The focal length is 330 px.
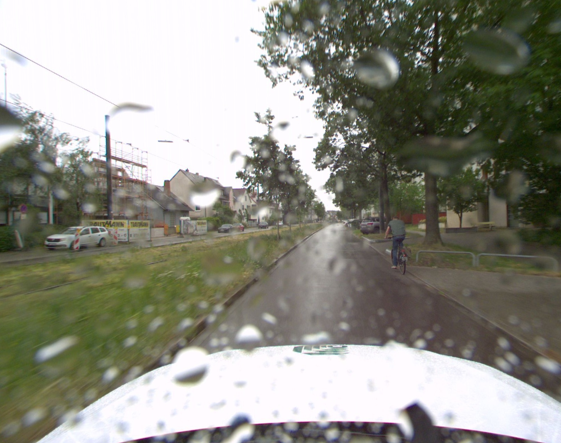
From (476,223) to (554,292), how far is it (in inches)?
888

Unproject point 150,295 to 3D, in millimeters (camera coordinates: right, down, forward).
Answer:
(-2079, 1177, 5700)

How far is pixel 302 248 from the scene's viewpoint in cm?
1749

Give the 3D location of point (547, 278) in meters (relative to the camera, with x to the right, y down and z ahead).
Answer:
(6.33, 1.34, 7.28)

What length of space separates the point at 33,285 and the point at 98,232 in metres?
18.0

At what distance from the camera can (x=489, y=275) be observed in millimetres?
8033

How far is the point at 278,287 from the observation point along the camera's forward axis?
7698 millimetres

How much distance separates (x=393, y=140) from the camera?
44.2 feet

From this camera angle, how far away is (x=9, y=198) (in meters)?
23.4

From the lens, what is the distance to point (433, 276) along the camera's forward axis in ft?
27.7

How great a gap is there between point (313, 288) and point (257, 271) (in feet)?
7.50

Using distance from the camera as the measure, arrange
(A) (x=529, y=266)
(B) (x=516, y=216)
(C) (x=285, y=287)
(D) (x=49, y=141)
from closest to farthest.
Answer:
1. (C) (x=285, y=287)
2. (A) (x=529, y=266)
3. (B) (x=516, y=216)
4. (D) (x=49, y=141)

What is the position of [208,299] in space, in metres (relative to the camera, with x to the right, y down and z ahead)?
(-1.20, 1.32, 5.94)

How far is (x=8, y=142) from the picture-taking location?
21894mm

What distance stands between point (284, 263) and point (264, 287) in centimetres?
408

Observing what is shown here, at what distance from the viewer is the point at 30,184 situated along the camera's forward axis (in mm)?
25583

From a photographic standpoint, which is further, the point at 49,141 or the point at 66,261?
the point at 49,141

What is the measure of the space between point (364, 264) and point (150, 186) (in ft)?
136

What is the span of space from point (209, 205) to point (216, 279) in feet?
209

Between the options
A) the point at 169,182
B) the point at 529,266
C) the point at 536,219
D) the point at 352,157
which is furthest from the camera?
the point at 169,182

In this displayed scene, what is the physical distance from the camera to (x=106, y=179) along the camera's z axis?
116 ft

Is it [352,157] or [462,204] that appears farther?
[462,204]

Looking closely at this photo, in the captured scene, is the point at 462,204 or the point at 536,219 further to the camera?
the point at 462,204
